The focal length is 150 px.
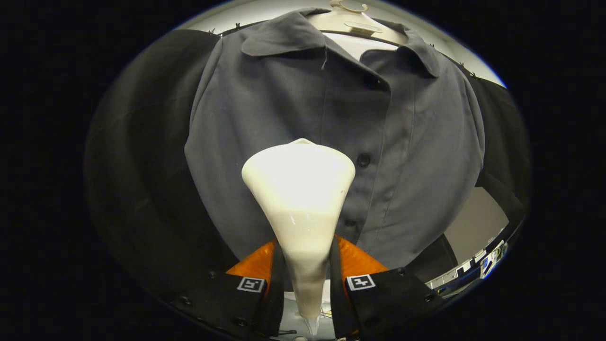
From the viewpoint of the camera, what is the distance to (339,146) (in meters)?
0.152

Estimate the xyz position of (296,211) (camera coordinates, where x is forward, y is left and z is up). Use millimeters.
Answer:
(106, 8, -32)

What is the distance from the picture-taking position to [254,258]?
0.292 ft

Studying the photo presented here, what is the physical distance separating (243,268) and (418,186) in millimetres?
215

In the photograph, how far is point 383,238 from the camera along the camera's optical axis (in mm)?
198

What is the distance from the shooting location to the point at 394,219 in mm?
184

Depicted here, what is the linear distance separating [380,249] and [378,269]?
0.179 m

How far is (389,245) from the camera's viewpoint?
0.204 meters

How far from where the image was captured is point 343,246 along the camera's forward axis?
106 millimetres

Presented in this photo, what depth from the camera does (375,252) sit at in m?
0.210

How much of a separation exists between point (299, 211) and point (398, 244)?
0.224 meters

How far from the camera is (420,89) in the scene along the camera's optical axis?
0.117m

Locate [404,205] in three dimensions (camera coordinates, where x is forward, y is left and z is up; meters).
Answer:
(0.174, -0.133, -0.052)

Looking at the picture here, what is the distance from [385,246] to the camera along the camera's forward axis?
0.205m

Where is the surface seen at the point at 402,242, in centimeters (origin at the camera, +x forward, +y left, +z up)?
(20.2, -16.7, -14.1)
